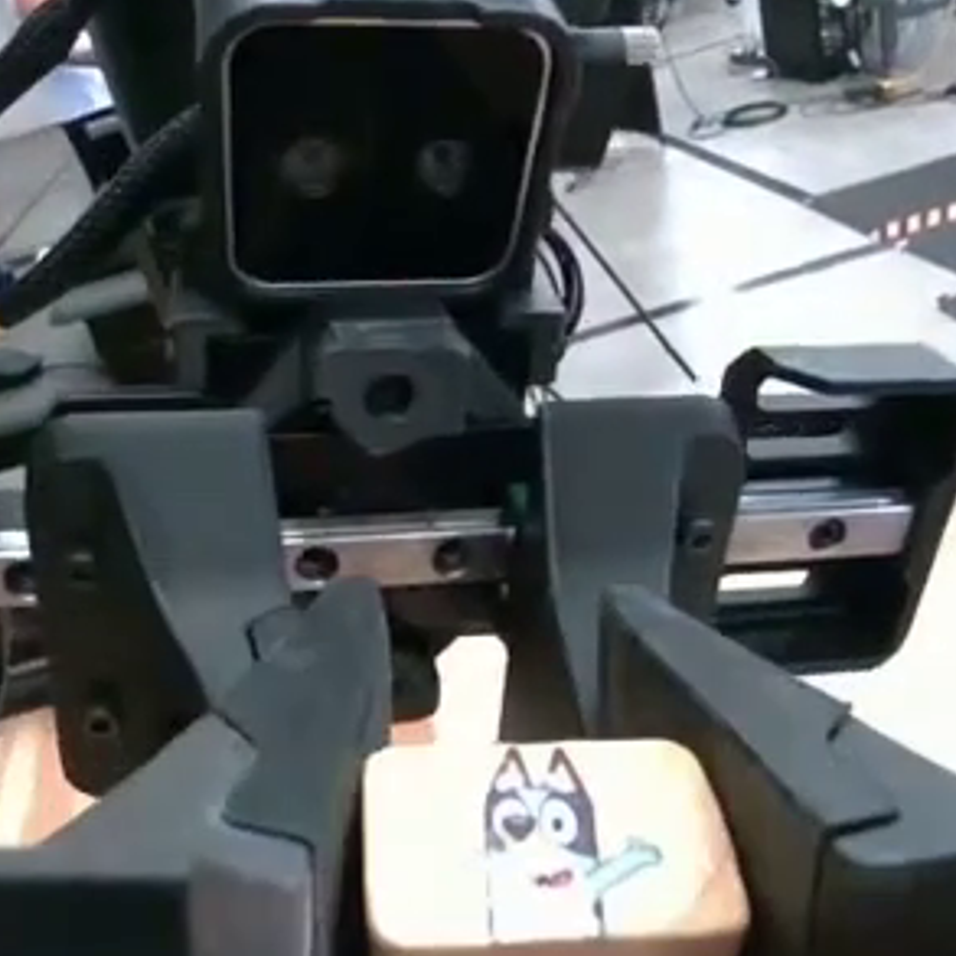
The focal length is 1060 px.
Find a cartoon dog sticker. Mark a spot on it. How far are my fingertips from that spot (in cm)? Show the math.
Where the fingertips would meet: pixel (498, 627), depth: about 10.9 cm
Cartoon dog sticker: pixel (553, 836), depth: about 7.1 cm
Forward = object depth - fingertip depth = 7.1 - 10.9 = -3.8 cm
Right of the fingertips: about 0.0 cm
Down from the fingertips: about 0.8 cm
Distance = sqrt(forward^2 + right^2 + down^2) = sqrt((-3.8)^2 + 0.0^2 + 0.8^2) = 3.9 cm
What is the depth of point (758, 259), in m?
3.007
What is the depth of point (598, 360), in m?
2.747
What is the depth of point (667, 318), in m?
2.820
